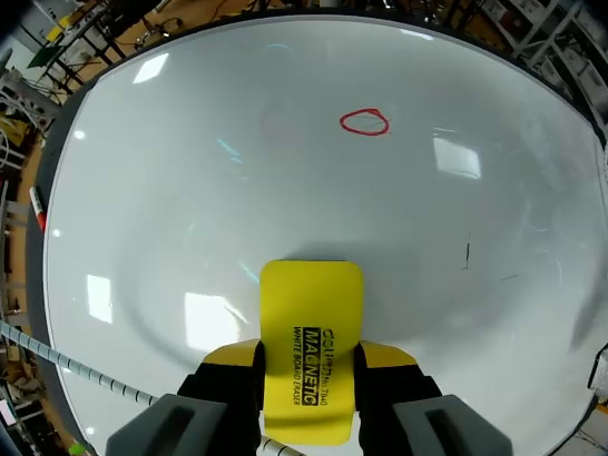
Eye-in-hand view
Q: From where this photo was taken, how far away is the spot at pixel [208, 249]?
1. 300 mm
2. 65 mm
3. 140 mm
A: 3
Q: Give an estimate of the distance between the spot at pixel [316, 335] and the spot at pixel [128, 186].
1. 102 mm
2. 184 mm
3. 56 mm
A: 2
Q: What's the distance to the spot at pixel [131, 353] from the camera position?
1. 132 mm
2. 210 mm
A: 1
